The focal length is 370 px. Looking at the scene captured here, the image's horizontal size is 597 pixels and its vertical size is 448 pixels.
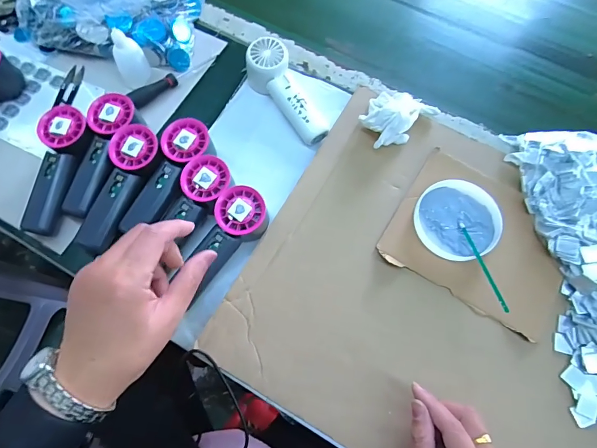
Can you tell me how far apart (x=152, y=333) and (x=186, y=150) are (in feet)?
0.767

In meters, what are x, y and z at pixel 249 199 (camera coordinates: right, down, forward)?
(-0.057, -0.028, 0.423)

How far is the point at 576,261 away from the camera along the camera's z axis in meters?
0.431

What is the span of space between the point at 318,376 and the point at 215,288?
15.5cm

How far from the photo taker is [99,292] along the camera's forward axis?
267mm

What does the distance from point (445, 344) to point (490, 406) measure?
7.4cm

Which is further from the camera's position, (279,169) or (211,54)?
(211,54)

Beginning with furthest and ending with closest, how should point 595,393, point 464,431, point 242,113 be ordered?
point 242,113 > point 595,393 > point 464,431

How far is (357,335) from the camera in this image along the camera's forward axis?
1.408ft

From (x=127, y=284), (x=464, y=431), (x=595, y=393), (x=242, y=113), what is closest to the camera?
(x=127, y=284)

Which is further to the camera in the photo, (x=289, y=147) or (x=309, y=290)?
(x=289, y=147)

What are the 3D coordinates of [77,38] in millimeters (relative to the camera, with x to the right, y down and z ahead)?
(-315, -266, 529)

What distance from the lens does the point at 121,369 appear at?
279 millimetres

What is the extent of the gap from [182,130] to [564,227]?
47.3 cm

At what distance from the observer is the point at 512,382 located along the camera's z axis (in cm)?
40.4

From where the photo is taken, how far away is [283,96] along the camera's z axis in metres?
0.495

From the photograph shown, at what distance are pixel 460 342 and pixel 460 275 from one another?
0.250 feet

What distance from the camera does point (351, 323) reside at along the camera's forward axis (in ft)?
1.421

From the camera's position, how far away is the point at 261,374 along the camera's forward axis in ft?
1.302

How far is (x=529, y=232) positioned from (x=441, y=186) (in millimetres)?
118

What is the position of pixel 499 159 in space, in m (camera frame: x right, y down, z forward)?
(0.268, -0.087, 0.494)

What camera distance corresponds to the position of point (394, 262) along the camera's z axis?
0.440 meters

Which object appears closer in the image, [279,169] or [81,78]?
[279,169]
